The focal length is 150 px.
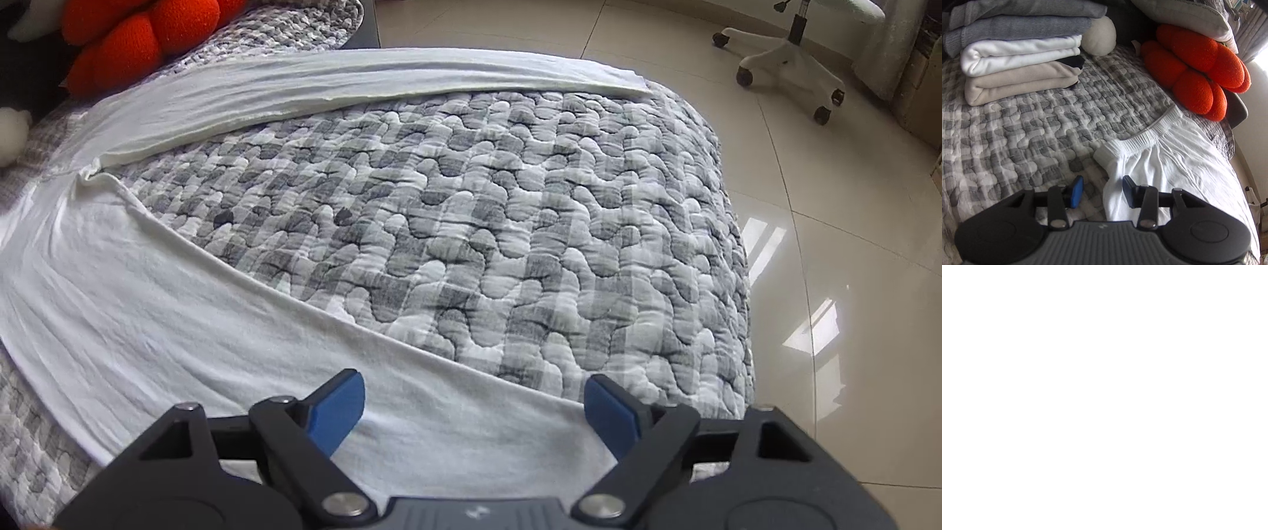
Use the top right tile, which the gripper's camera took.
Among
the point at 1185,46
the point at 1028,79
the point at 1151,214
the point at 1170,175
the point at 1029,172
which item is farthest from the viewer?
the point at 1185,46

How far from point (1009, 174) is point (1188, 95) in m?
0.402

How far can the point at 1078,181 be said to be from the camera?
0.406 feet

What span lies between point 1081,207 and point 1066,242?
0.102 metres

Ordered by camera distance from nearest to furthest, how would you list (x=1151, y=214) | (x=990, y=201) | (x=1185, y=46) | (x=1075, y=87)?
(x=1151, y=214)
(x=990, y=201)
(x=1075, y=87)
(x=1185, y=46)

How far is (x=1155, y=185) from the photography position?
185 millimetres

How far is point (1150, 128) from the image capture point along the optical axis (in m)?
0.253

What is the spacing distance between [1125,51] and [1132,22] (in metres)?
0.113

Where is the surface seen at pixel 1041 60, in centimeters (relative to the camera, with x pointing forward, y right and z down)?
(17.7, -8.6, -11.6)

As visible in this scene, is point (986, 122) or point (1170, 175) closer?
point (986, 122)

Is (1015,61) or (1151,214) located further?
(1015,61)

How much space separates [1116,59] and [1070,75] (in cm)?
17.5

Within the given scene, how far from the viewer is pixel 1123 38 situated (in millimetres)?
418

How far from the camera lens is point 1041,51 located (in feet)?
0.549

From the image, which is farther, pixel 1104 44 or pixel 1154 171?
pixel 1104 44

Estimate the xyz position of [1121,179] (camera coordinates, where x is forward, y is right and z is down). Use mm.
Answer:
(154, 20, 37)

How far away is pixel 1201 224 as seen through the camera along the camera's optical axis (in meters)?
0.054

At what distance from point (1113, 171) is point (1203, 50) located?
36.3cm

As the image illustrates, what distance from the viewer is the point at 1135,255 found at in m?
0.043

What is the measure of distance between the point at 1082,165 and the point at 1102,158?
2.5cm

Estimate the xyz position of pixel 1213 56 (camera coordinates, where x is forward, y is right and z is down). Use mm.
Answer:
(256, 275, -215)

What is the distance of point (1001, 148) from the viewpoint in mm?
146

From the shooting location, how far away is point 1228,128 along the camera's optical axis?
0.481m
